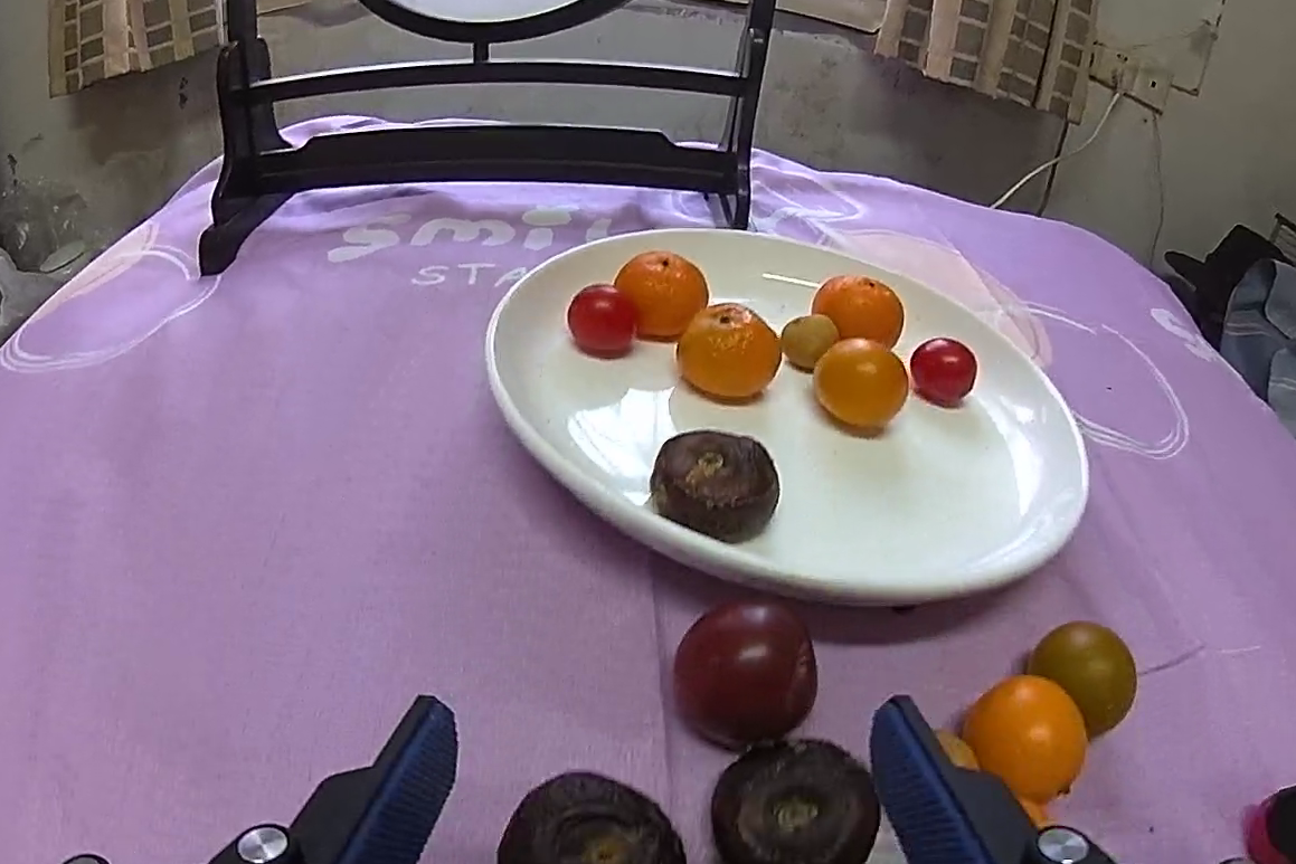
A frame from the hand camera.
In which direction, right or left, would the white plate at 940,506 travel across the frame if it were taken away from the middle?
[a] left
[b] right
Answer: b
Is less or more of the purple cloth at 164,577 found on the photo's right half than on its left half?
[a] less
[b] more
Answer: a
